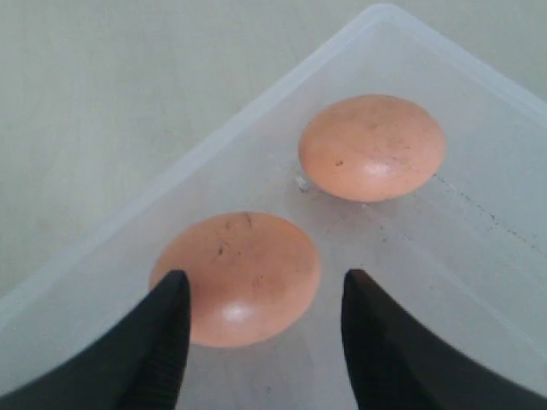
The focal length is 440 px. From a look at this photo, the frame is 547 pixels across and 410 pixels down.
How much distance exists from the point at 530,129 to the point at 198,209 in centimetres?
17.7

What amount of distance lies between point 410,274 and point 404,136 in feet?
0.200

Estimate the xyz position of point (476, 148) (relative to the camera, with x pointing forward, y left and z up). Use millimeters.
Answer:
(220, -101, 28)

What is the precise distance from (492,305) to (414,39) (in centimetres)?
15.2

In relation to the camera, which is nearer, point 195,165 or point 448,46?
point 195,165

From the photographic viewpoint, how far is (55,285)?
168 millimetres

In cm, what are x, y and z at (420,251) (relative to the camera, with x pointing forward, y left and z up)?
(19.1, -6.3, -2.0)

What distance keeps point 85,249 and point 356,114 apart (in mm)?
118

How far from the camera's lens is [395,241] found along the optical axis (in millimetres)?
191

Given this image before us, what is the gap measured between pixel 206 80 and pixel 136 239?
89mm

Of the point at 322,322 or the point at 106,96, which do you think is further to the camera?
the point at 106,96

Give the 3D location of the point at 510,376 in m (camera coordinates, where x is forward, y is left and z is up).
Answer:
(0.172, -0.090, -0.065)

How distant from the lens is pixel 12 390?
0.151 m

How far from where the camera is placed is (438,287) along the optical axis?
0.606ft

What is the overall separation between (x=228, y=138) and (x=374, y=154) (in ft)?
0.252

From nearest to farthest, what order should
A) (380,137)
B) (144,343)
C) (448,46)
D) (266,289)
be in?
1. (144,343)
2. (266,289)
3. (380,137)
4. (448,46)

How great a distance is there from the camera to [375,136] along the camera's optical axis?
158mm

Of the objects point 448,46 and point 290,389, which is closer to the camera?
point 290,389

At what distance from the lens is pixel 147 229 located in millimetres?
181

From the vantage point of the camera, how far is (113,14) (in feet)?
0.757

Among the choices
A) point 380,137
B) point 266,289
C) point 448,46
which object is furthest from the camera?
point 448,46

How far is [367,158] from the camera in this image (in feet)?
0.513

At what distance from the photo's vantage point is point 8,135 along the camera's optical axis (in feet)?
0.631
